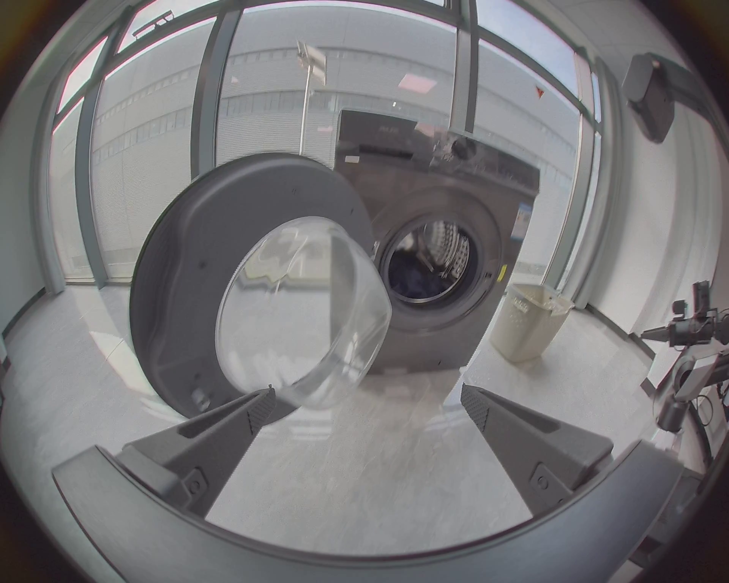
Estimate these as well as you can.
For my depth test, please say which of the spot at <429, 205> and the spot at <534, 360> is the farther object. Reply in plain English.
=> Of the spot at <429, 205> and the spot at <534, 360>, the one with the larger depth is the spot at <534, 360>.
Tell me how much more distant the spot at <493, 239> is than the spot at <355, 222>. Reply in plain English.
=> Subtracting the depth of the spot at <355, 222> from that of the spot at <493, 239> gives 16.8 cm.
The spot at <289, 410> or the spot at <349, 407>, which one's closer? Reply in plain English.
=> Looking at the spot at <349, 407> and the spot at <289, 410>, the camera sits closer to the spot at <289, 410>.
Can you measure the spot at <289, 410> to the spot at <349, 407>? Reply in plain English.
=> The vector from the spot at <289, 410> to the spot at <349, 407> has a length of 34.0 cm.
